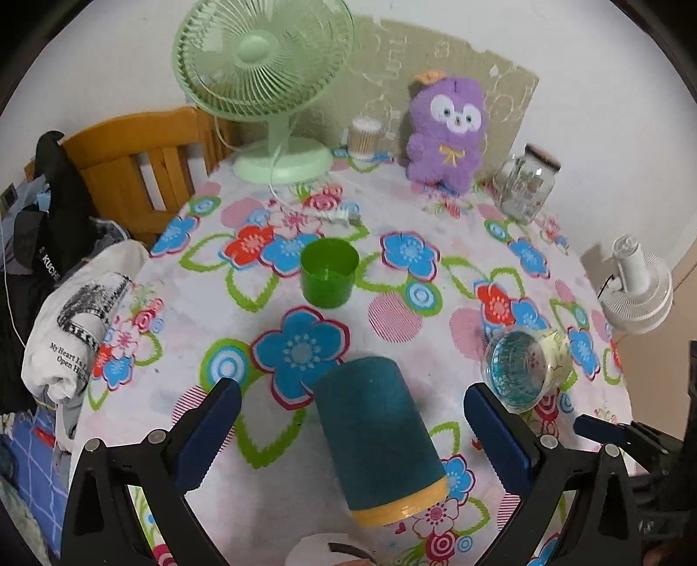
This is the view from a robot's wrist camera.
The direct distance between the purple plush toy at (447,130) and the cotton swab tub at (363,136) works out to 5.7 in.
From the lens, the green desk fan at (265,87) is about 8.6 in away.
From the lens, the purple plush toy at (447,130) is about 13.4 in away.
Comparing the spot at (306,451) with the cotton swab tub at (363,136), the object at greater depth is the cotton swab tub at (363,136).
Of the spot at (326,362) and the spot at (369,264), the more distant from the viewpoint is the spot at (369,264).
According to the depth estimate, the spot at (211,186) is 13.8 in from the camera.
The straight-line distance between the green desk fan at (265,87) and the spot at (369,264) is 9.7 in.
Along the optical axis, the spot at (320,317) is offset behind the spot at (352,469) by 4.4 in.
